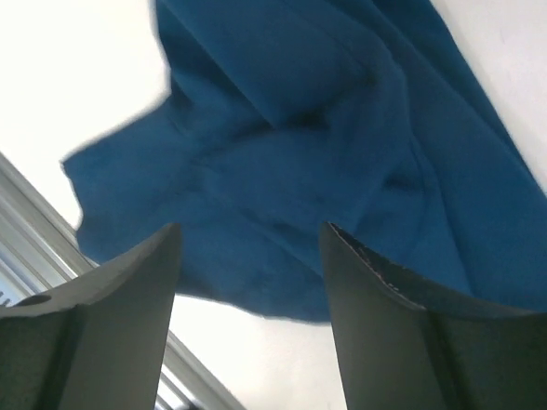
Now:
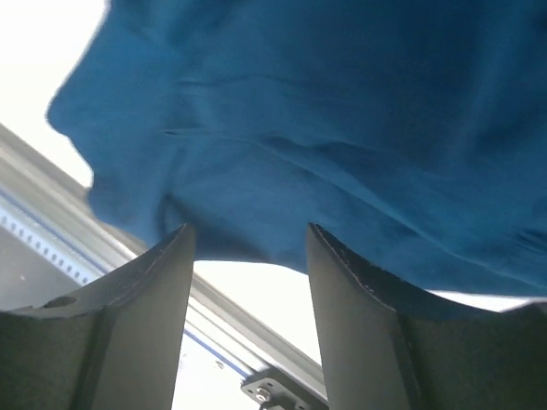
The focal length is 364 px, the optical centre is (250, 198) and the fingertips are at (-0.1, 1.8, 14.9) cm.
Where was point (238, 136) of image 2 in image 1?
[225, 204]
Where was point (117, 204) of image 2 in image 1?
[104, 241]
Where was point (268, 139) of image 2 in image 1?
[244, 210]
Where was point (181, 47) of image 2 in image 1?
[205, 144]
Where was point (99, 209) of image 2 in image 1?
[85, 244]
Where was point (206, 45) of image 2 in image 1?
[225, 146]
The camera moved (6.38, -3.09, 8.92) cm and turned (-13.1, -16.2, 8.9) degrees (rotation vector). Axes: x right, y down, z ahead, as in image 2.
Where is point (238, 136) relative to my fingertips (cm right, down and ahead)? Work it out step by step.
Match in image 1: (225, 204)
Lens distortion: small
Without the rotation = (225, 204) rotated by (13.1, 16.2, -8.9) degrees = (324, 114)
Shift in x = 324 - 238 = 86 px
Pixels from centre = 324 - 250 = 74 px
Depth = (focal length × move right - pixels from centre × move ahead) / shift = (364 × 6.38 - 74 × 8.92) / 86 = (2322.32 - 660.08) / 86 = 1662.24 / 86 = 19.3 cm
Right of the camera = (x - centre x) × depth / focal length = (238 - 250) × 19.3 / 364 = -0.6 cm
Down from the camera = (y - centre y) × depth / focal length = (136 - 198) × 19.3 / 364 = -3.3 cm
Offset = (right, down, depth) - fingertips = (-0.6, -3.3, 19.3) - (-0.1, 1.8, 14.9) = (-0.5, -5.1, 4.4) cm
Between the fingers? no
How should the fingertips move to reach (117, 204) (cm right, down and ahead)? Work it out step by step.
Match in image 1: (104, 241)
Lens distortion: small
Without the rotation = (104, 241) rotated by (13.1, 16.2, -8.9) degrees = (216, 170)
Shift in x = 216 - 117 = 99 px
Pixels from centre = 216 - 250 = -34 px
Depth = (focal length × move right - pixels from centre × move ahead) / shift = (364 × 6.38 - (-34) × 8.92) / 99 = (2322.32 - (-303.28)) / 99 = 2625.6 / 99 = 26.5 cm
Right of the camera = (x - centre x) × depth / focal length = (117 - 250) × 26.5 / 364 = -9.7 cm
Down from the camera = (y - centre y) × depth / focal length = (204 - 198) × 26.5 / 364 = 0.4 cm
Offset = (right, down, depth) - fingertips = (-9.7, 0.4, 26.5) - (-0.1, 1.8, 14.9) = (-9.6, -1.4, 11.6) cm
Between the fingers? no
